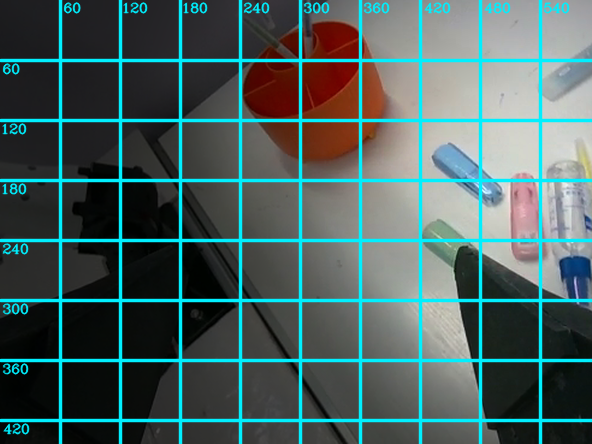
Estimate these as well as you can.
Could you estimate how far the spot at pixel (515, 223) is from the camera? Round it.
40 cm from the camera.
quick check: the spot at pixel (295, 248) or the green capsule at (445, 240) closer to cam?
Closer: the green capsule at (445, 240)
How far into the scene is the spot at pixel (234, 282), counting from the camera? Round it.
About 52 cm.
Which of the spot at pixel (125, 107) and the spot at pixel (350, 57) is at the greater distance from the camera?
The spot at pixel (125, 107) is deeper.
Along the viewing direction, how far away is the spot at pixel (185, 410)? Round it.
About 46 cm.
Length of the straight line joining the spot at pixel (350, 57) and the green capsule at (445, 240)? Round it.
approx 22 cm
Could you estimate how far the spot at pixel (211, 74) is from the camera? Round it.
The spot at pixel (211, 74) sits about 76 cm away.
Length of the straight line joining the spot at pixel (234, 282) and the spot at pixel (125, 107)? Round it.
About 37 cm.
